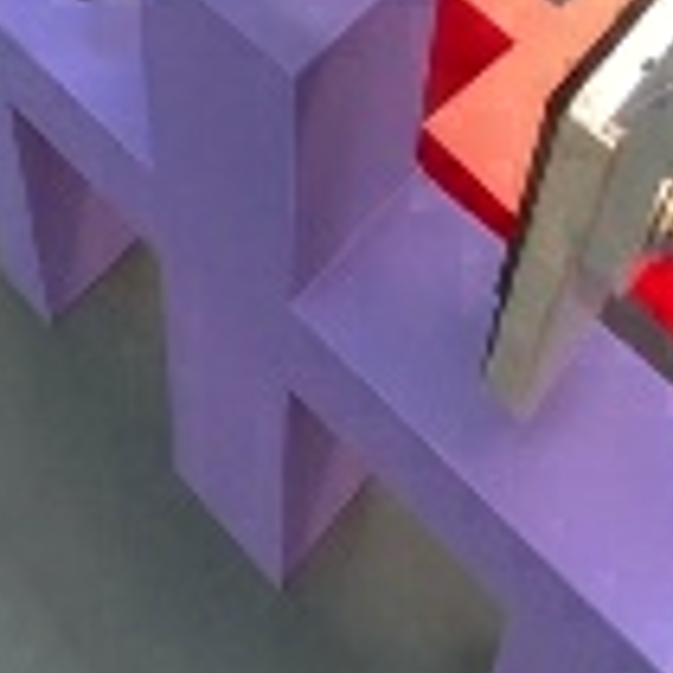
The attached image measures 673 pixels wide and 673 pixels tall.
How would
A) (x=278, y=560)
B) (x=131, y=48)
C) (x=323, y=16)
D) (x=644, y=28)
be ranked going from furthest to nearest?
1. (x=278, y=560)
2. (x=131, y=48)
3. (x=323, y=16)
4. (x=644, y=28)

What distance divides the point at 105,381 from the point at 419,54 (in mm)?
105

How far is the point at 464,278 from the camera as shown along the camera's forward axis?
15.3cm

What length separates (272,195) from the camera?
0.452ft

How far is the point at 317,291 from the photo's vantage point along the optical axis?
0.15 metres

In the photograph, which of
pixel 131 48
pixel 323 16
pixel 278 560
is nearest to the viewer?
pixel 323 16

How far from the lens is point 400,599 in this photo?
7.95 inches

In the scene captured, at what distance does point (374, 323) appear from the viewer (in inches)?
5.82

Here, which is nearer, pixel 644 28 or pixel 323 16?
pixel 644 28

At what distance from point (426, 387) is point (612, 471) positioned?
2.6 cm

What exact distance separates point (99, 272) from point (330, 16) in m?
0.12

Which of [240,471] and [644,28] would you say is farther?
[240,471]

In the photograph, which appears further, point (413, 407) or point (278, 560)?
point (278, 560)

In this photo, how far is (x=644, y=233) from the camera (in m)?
0.11

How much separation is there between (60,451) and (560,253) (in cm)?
13.3

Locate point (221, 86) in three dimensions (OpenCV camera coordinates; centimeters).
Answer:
(-1.6, -2.5, 13.5)

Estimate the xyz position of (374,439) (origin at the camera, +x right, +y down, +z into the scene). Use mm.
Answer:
(5, 11, 148)

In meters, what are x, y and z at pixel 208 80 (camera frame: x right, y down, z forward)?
(-0.018, -0.026, 0.136)

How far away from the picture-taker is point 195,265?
16.3 cm

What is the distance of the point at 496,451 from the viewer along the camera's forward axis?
139 mm

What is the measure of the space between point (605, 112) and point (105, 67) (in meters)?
0.10

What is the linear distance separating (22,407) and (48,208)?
34 mm

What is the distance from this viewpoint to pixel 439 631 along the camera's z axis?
0.20 meters
